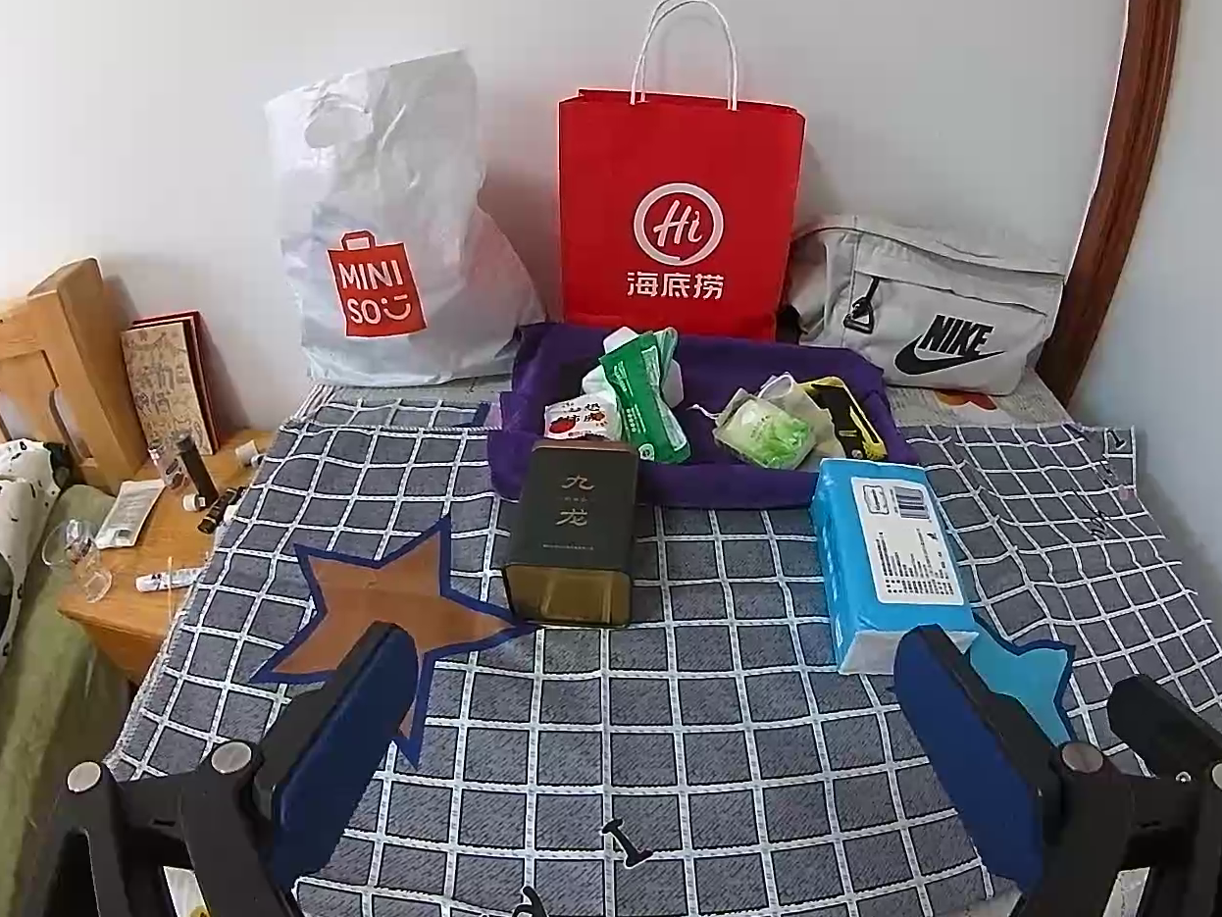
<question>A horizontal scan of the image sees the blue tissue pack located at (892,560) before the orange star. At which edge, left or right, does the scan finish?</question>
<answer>left</answer>
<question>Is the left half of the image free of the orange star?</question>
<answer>no</answer>
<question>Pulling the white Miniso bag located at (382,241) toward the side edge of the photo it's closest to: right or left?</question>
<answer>left</answer>
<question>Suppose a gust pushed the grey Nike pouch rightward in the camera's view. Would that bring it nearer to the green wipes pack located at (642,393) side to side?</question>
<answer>no</answer>
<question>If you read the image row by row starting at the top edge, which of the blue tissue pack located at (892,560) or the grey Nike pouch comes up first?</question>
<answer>the grey Nike pouch</answer>
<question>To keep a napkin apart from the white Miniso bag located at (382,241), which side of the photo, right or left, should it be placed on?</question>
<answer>right</answer>
